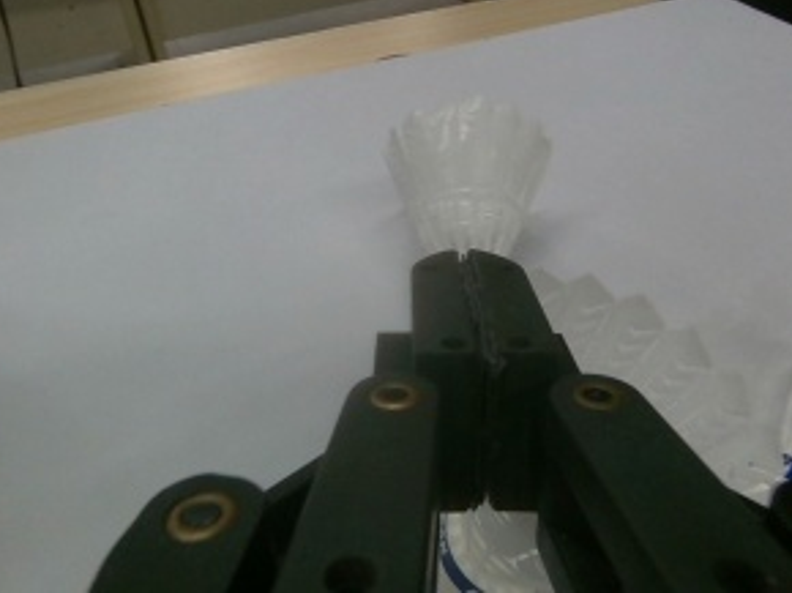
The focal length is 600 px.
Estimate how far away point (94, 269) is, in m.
0.228
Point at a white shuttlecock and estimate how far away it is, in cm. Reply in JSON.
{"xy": [465, 157], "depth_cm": 20.9}
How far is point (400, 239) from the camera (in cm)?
24.2
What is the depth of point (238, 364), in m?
0.197
